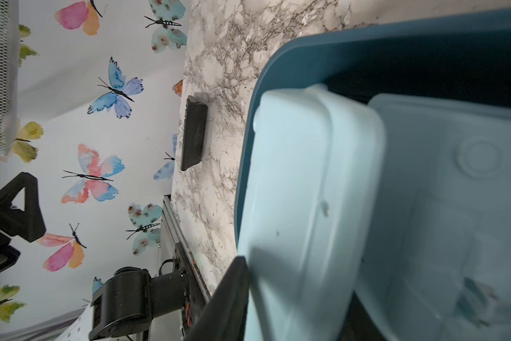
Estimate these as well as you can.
lateral correction for the calculator at (x=194, y=134)	left
the calculator at (x=194, y=134) offset from the jaw tips along pointing direction (cm)	31.8
